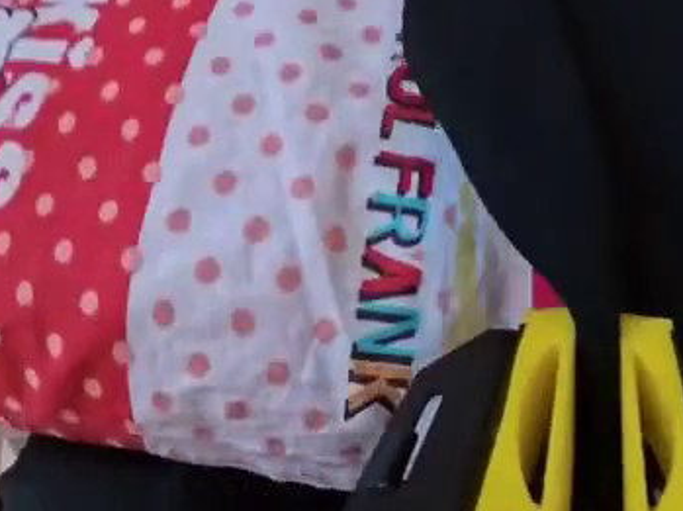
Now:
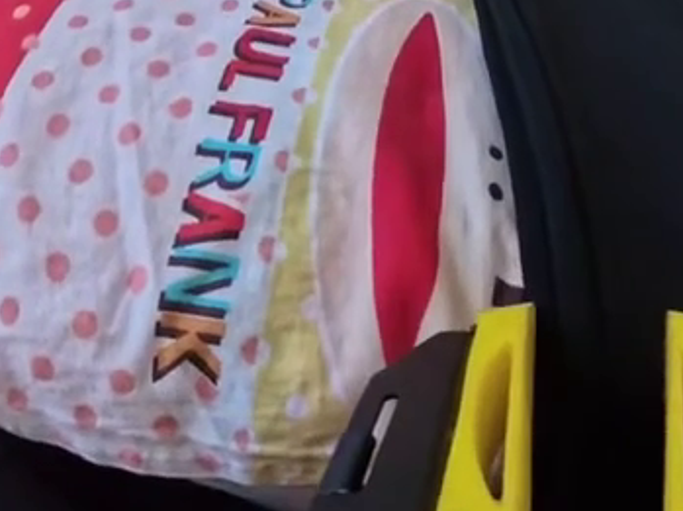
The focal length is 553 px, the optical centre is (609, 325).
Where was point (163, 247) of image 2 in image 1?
[349, 301]
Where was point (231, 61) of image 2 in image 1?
[387, 105]
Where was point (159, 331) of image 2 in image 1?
[351, 378]
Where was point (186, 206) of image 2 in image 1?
[366, 262]
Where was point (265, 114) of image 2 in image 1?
[428, 167]
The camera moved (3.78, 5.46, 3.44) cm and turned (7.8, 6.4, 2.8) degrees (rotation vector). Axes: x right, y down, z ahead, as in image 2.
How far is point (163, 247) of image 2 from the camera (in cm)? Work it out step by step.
Match in image 1: (349, 301)
Lens distortion: too large to triangulate
Depth ≈ 17.0 cm
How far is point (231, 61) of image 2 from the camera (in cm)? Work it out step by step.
Match in image 1: (387, 105)
Lens distortion: too large to triangulate
Depth ≈ 20.3 cm
